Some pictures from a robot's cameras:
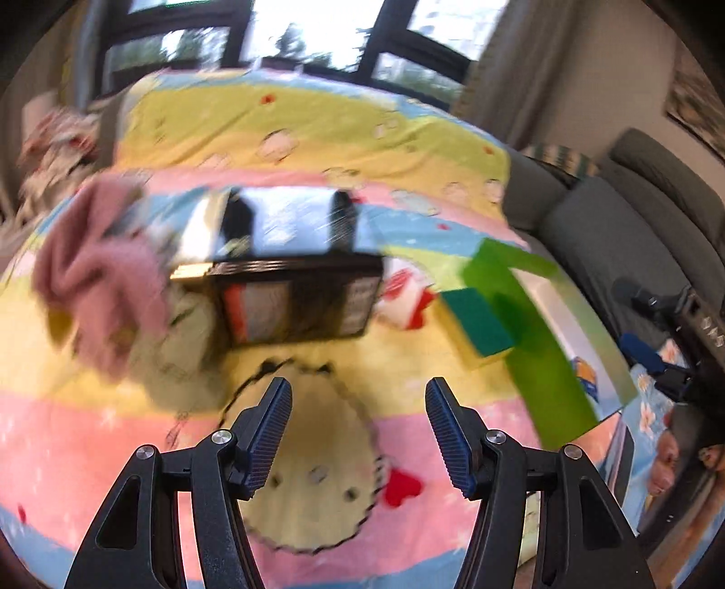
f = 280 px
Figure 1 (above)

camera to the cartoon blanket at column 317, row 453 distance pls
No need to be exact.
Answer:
17 centimeters
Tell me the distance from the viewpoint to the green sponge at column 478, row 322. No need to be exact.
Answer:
27 centimeters
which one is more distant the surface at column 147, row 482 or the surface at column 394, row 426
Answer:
The surface at column 394, row 426
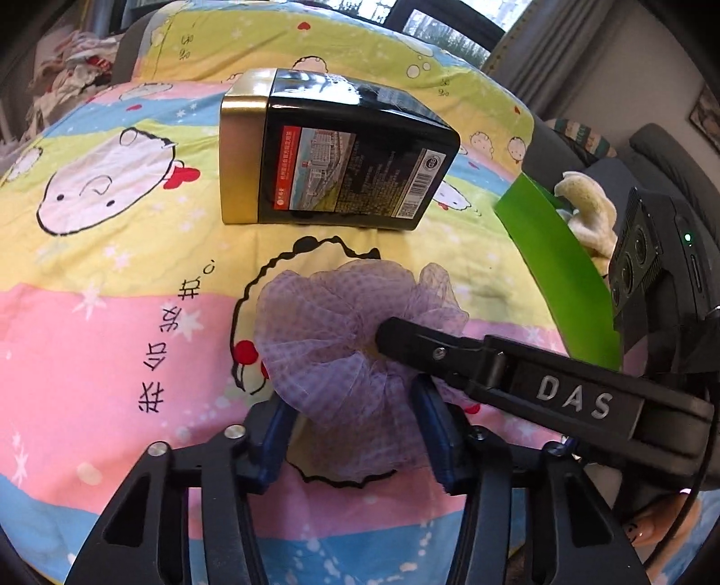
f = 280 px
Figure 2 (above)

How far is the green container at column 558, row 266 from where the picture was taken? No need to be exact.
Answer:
23 centimeters
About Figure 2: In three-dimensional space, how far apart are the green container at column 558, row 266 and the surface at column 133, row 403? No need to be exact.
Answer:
35 centimeters
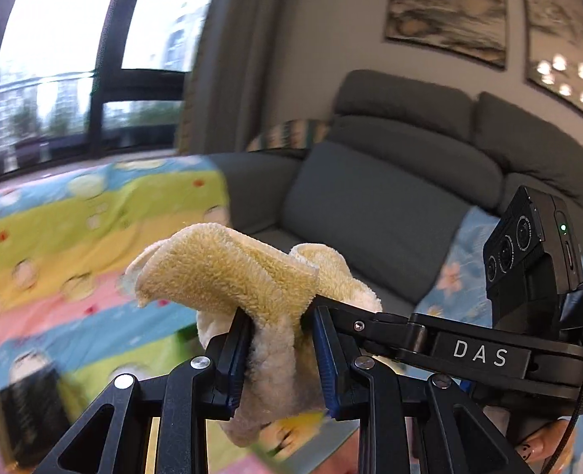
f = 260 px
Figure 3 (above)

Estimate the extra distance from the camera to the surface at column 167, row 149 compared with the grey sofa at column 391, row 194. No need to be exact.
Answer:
47 centimeters
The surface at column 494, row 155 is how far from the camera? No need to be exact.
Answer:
66 centimeters
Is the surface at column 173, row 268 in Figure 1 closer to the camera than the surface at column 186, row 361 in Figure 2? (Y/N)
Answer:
N
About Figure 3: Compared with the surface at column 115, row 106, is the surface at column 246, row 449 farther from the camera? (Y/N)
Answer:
N
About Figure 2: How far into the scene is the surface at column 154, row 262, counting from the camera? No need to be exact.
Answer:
13 centimeters
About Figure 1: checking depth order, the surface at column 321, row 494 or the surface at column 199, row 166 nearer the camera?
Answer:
The surface at column 321, row 494
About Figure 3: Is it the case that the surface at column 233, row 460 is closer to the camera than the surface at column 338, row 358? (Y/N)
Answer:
N
